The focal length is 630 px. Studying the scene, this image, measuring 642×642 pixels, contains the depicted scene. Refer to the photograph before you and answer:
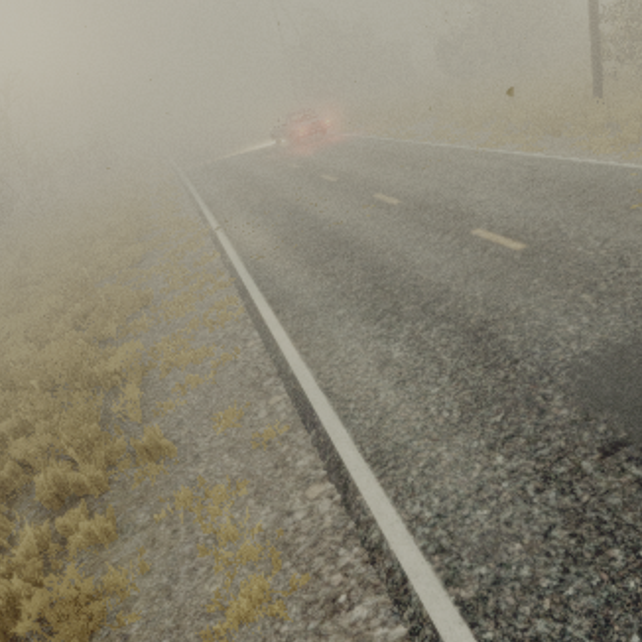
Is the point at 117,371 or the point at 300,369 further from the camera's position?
the point at 117,371

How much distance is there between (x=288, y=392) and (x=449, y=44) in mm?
31775

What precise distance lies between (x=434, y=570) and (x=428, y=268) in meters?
5.52

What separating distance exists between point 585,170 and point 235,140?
3283 centimetres

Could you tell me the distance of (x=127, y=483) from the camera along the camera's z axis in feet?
24.2

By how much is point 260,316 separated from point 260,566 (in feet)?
17.4

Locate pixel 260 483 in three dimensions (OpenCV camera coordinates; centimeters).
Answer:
(-55, 154, 649)

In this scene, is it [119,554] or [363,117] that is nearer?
[119,554]

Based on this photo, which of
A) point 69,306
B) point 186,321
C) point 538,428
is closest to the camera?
point 538,428

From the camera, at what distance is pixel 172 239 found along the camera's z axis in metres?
18.6

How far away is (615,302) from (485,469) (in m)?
2.76

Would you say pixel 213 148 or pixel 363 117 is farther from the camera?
pixel 213 148

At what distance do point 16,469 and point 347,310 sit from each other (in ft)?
14.9

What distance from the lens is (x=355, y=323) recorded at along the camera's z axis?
339 inches

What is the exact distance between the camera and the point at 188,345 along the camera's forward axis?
10479 millimetres

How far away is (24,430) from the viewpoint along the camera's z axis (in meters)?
9.70

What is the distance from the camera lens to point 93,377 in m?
10.2

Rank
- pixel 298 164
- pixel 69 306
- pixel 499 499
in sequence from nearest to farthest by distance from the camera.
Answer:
pixel 499 499 < pixel 69 306 < pixel 298 164

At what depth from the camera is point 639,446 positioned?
471 cm

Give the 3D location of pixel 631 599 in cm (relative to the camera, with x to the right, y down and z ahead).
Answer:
(184, 162, 375)

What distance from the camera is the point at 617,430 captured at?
16.2ft
